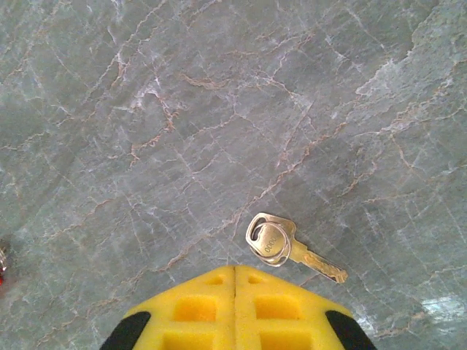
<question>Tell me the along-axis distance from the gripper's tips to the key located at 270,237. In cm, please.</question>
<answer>About 4.6 centimetres.</answer>
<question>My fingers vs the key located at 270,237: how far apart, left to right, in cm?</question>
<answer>Right by 1.7 centimetres.</answer>
